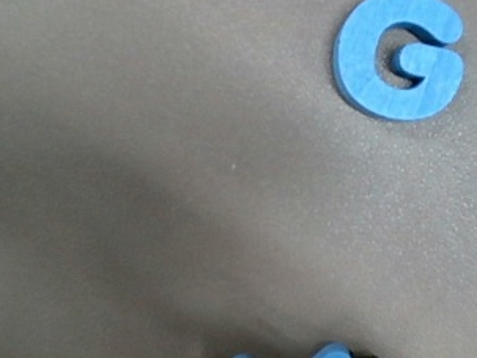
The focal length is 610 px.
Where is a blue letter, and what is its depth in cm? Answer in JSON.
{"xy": [435, 67], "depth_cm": 14.6}
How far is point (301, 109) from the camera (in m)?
0.15
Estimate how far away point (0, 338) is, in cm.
14.4
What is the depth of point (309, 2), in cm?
14.9
